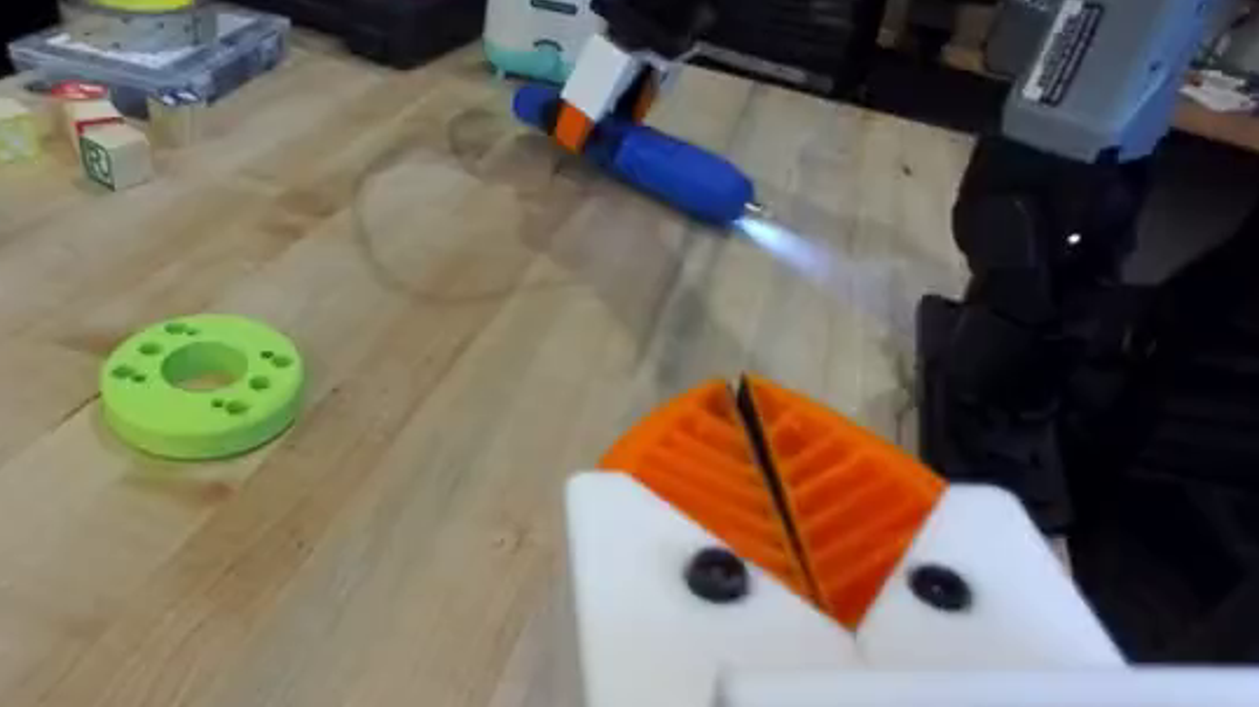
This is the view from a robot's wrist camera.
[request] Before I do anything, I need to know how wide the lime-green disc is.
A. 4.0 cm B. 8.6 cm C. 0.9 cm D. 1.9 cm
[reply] B. 8.6 cm
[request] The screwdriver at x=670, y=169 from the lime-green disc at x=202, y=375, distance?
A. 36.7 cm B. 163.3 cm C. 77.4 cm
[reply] A. 36.7 cm
